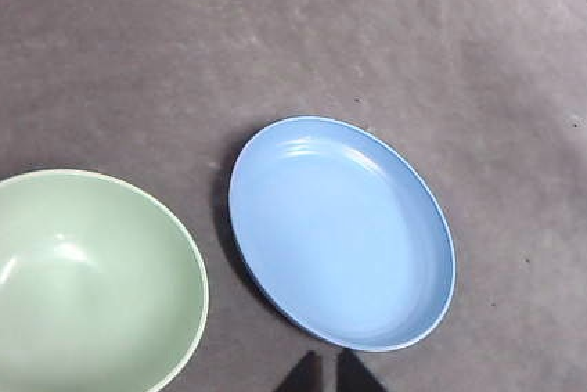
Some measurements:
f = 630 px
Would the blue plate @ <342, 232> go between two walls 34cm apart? yes
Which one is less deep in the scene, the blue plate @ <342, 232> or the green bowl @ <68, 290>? the green bowl
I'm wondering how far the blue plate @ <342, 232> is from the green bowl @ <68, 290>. about 21.0cm
